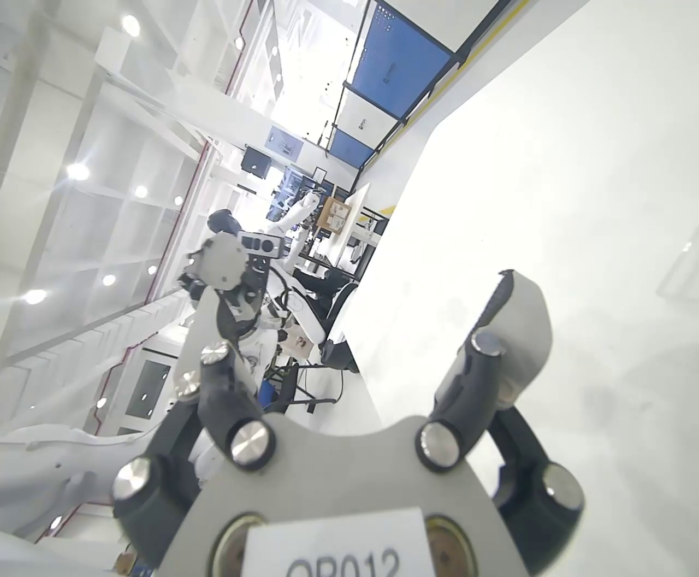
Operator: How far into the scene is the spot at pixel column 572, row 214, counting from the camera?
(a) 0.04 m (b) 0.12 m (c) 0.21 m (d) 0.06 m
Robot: (c)
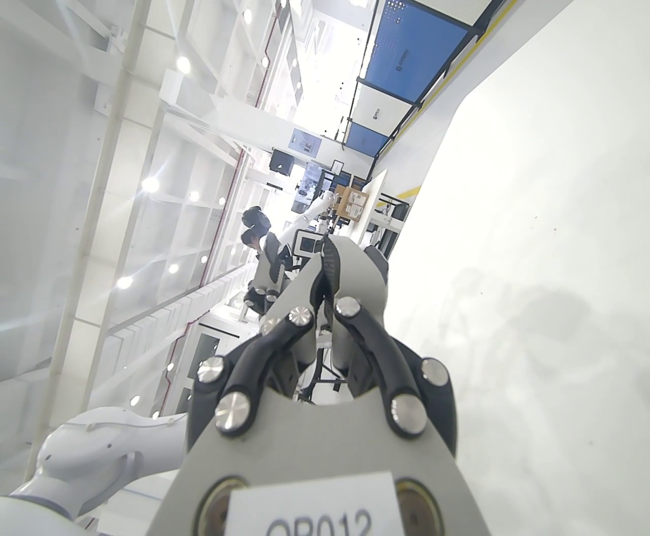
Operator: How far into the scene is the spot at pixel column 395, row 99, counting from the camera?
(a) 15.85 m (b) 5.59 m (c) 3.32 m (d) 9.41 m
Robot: (c)
